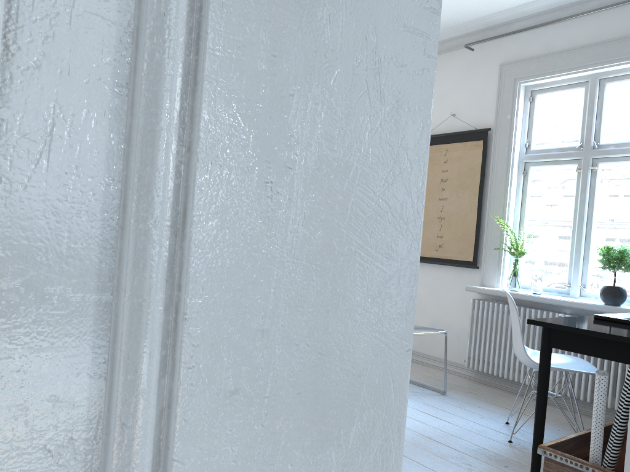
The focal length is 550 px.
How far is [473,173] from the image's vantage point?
4.47 m

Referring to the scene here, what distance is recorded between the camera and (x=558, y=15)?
394 cm

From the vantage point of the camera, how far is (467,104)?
4593 millimetres

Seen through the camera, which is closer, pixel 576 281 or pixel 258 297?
pixel 258 297

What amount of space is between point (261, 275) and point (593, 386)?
3.93m

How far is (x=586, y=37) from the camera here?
3836 mm

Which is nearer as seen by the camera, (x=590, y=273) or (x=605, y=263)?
(x=605, y=263)

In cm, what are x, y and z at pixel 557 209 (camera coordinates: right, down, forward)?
(180, -27, 406)

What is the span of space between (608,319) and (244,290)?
2692mm

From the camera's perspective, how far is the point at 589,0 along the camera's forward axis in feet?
12.3

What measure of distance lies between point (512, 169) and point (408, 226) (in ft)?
14.1

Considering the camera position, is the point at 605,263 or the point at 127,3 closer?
the point at 127,3

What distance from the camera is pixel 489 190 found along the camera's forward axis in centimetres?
436

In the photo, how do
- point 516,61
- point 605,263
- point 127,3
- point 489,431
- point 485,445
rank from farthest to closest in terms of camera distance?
point 516,61 > point 605,263 > point 489,431 > point 485,445 > point 127,3

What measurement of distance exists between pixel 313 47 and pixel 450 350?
4626mm

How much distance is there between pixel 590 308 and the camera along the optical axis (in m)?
3.53

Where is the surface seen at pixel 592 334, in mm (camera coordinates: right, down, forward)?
(1083, 344, 2132)

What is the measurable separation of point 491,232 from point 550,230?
44cm

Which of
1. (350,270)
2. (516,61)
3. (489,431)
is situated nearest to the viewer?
(350,270)

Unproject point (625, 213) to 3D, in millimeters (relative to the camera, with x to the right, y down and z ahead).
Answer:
(2097, -219, 3686)

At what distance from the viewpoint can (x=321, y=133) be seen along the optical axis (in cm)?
22

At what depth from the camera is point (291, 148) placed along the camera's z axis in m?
0.21
